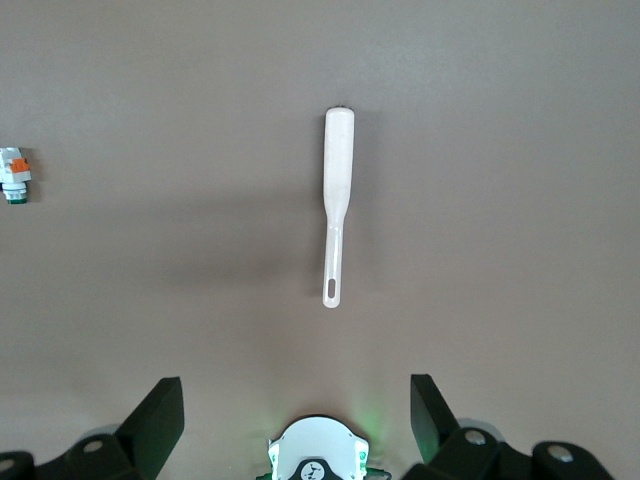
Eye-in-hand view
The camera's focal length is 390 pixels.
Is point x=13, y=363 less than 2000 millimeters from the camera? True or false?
True.
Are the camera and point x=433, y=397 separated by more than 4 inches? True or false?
True.
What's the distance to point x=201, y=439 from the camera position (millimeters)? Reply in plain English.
Along the camera's viewing axis, point x=201, y=439 is 756 millimeters out.
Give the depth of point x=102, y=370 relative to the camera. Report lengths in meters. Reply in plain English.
Seen from the camera, point x=102, y=370 lies at a depth of 0.712 meters.
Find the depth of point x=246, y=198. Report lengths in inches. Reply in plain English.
From where the picture was taken, point x=246, y=198 is about 23.7 inches away.
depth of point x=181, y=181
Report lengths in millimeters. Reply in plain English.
The distance from the camera to point x=181, y=181 is 597 millimeters.
